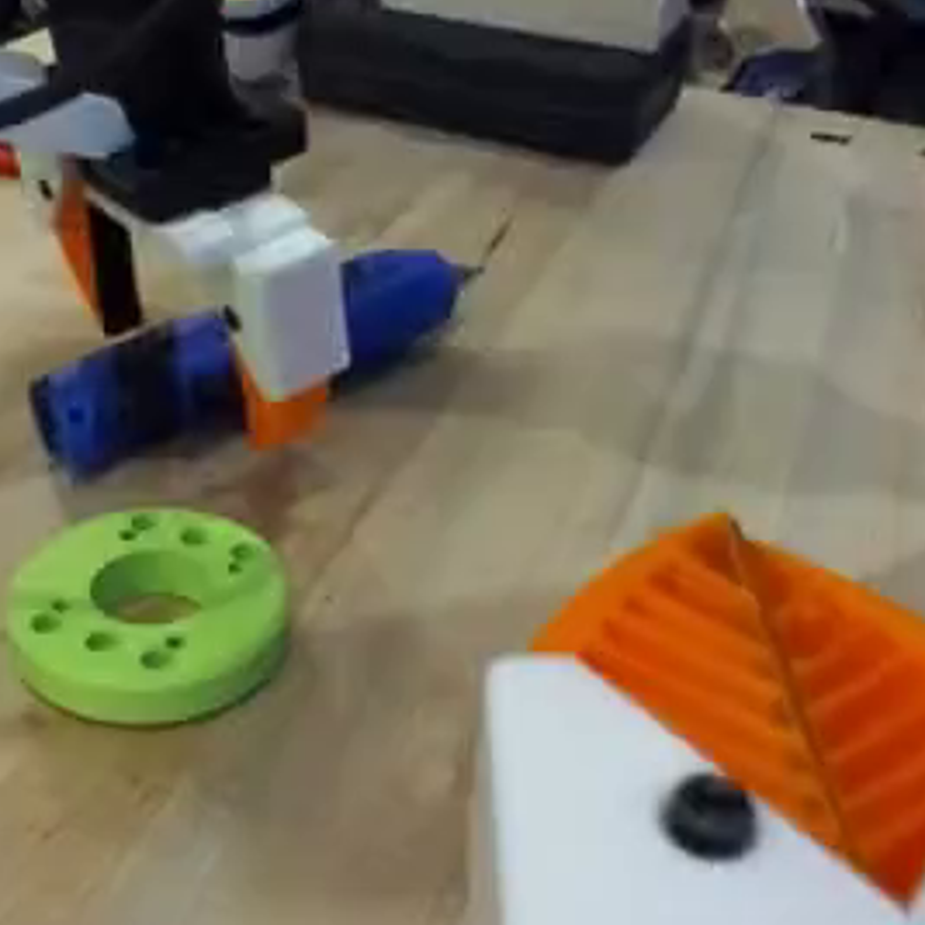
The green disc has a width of 8 centimeters.
